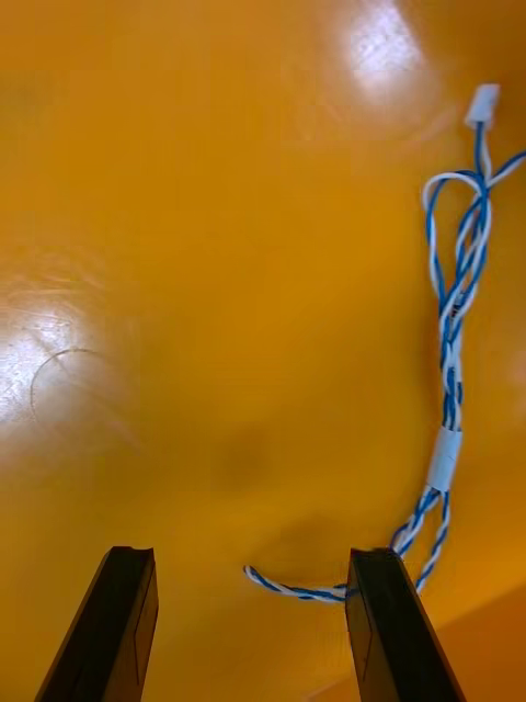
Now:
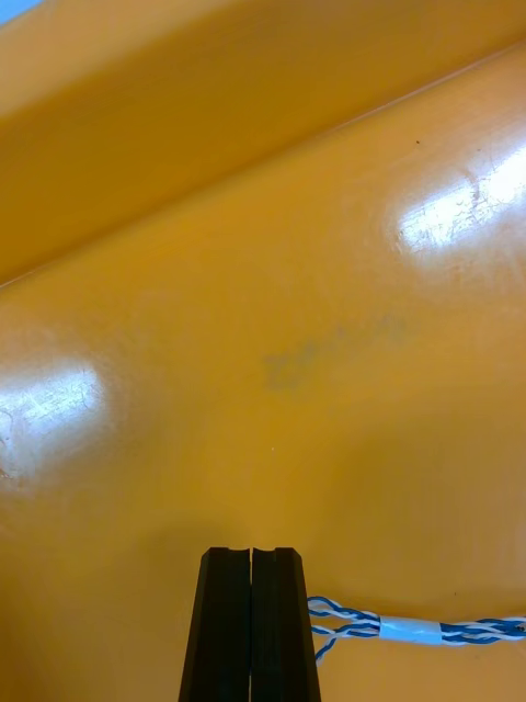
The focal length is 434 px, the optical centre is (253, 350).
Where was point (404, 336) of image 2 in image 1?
[45, 104]
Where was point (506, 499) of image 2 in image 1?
[238, 279]
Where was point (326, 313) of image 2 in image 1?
out of view
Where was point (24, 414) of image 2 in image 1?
out of view
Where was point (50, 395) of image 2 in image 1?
out of view
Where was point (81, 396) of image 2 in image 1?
out of view
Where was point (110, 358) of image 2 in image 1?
out of view
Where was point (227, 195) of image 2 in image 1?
out of view
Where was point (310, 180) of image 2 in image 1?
out of view
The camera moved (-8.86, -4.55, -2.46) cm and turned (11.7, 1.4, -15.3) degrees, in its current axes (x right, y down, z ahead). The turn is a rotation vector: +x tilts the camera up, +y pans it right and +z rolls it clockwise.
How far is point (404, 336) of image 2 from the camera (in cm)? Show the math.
In image 1: (45, 104)
Lens distortion: small
Corrected for the turn = (45, 104) rotated by (-11.7, -1.4, 15.3) degrees = (108, 166)
Disparity in x = 108 - 404 = -296 px
Pixels from centre = 108 - 253 = -145 px
Depth = (focal length × move right - pixels from centre × move ahead) / disparity = (434 × (-8.86) - (-145) × (-2.46)) / (-296) = (-3845.24 - 356.7) / (-296) = -4201.94 / (-296) = 14.2 cm
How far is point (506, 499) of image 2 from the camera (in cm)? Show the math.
In image 1: (238, 279)
Lens distortion: small
Corrected for the turn = (238, 279) rotated by (-11.7, -1.4, 15.3) degrees = (235, 364)
Disparity in x = 235 - 506 = -271 px
Pixels from centre = 235 - 253 = -18 px
Depth = (focal length × move right - pixels from centre × move ahead) / disparity = (434 × (-8.86) - (-18) × (-2.46)) / (-271) = (-3845.24 - 44.28) / (-271) = -3889.52 / (-271) = 14.4 cm
